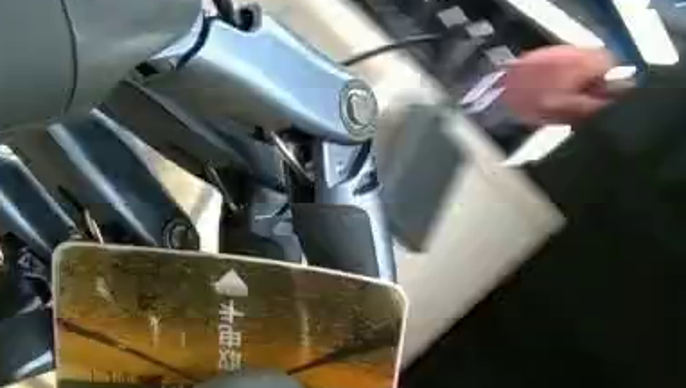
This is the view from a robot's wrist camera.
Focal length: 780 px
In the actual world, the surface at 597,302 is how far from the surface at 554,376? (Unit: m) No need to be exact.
0.06 m
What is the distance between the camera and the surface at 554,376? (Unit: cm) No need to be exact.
52 cm
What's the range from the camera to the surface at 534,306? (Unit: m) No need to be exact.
0.54 m
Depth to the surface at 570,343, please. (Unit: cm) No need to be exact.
52 cm
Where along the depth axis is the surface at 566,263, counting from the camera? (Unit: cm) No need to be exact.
54 cm
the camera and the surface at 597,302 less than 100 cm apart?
yes
